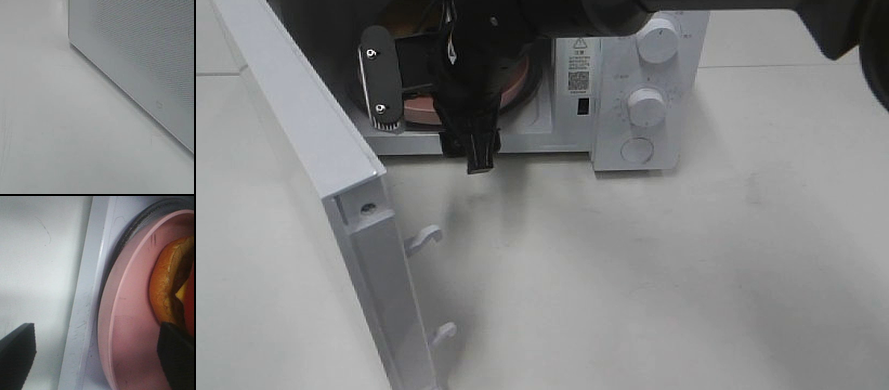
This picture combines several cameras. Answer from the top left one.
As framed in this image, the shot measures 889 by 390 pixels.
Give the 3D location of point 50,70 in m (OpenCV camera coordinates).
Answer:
(-0.059, -0.034, 0.592)

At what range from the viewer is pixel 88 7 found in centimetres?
54.5

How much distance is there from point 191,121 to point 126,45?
0.108 metres

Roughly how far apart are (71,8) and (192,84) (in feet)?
0.667

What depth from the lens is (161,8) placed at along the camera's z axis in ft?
1.429

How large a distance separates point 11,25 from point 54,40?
6.9 centimetres

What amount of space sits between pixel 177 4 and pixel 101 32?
147mm

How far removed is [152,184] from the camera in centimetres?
47.3

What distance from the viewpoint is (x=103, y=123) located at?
0.530 metres

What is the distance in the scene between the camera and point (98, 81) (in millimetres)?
580

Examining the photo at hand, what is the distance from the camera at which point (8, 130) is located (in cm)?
51.8

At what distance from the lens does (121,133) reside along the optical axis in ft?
1.706

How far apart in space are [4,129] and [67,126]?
71 mm

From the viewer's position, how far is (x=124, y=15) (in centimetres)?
49.3

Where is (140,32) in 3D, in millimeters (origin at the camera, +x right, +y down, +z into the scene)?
(43, -65, 480)

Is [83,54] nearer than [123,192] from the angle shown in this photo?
No

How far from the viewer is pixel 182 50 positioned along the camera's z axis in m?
0.437

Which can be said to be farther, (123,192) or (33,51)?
(33,51)

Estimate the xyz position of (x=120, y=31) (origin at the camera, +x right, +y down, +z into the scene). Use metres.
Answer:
(0.025, -0.071, 0.512)

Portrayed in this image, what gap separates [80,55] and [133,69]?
0.368 ft
